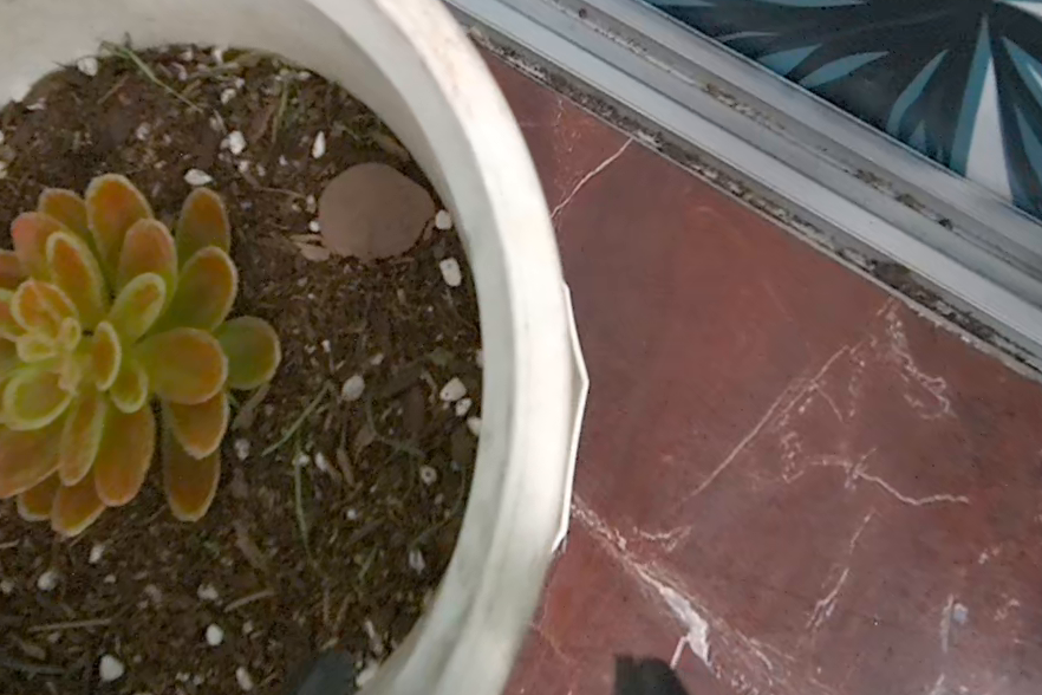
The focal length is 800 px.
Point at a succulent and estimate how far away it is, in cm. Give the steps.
Position in the image: (97, 327)
Edge pixels: (66, 189), (144, 479)
Size in the image = √((144 − 66)² + (479 − 189)²) = 300 px
Real size ≈ 5.6 cm
Distance from the camera = focal length × real size / size in the image = 800 × 5.6 / 300 = 14.9 cm
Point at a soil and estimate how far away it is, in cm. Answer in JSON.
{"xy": [112, 648], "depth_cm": 15.3}
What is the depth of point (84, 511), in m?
0.144
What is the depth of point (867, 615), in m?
0.232
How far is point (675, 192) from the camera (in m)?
0.260
